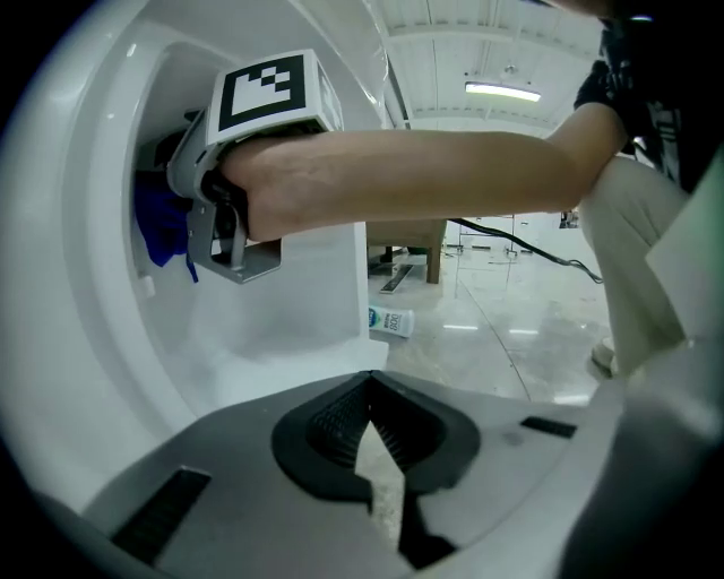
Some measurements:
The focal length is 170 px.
I wonder if pixel (404, 294) is further away from the camera than pixel (343, 167). yes
I wonder if pixel (460, 352) is further away from the camera than pixel (253, 180). yes
I wonder if pixel (284, 386) is further away from the camera than pixel (502, 323). no
How far off is pixel (284, 386) from pixel (502, 323)? approx. 565mm
From this vantage point, how far off is pixel (464, 370)? approx. 277mm
